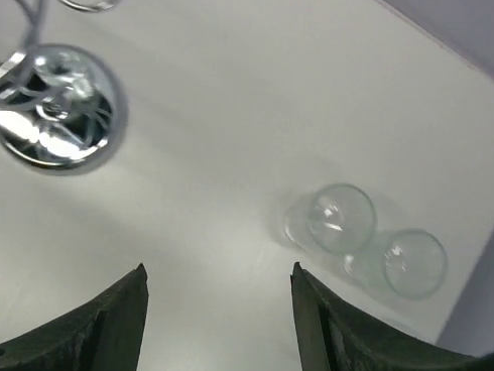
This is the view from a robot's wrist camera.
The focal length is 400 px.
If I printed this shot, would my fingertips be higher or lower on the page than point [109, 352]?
In the shot, the fingertips appear higher than point [109, 352].

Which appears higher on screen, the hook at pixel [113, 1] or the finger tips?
In the picture, the hook at pixel [113, 1] appears higher than the finger tips.

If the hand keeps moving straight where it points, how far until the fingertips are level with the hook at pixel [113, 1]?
I'd say 423 mm.

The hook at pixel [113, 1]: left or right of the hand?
Hmm, left.

